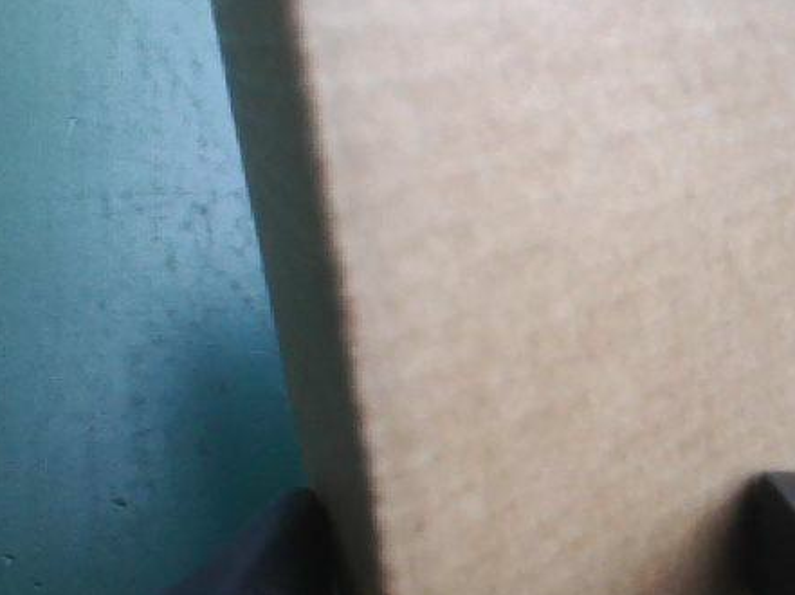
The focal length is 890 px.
Image vertical correction to aim the fingers at the board seen at (593, 285)	up
fingertip-to-board seen at (593, 285) lateral offset (cm)	right: 0.5
